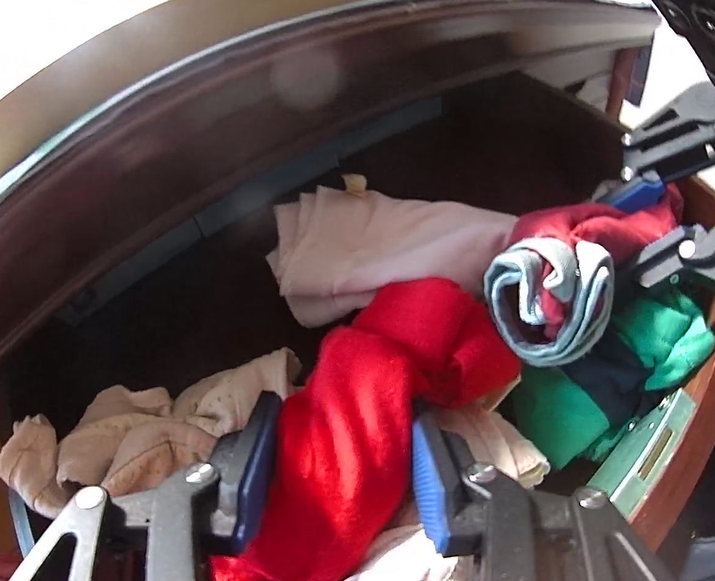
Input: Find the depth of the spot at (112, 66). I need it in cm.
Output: around 12.7cm
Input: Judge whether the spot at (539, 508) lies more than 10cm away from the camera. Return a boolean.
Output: false
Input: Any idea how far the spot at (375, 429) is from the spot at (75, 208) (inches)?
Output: around 5.6in
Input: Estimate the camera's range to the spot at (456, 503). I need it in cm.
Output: around 6.4cm
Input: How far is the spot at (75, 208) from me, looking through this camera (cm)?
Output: around 12.5cm
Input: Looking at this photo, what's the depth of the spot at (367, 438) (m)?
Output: around 0.091m
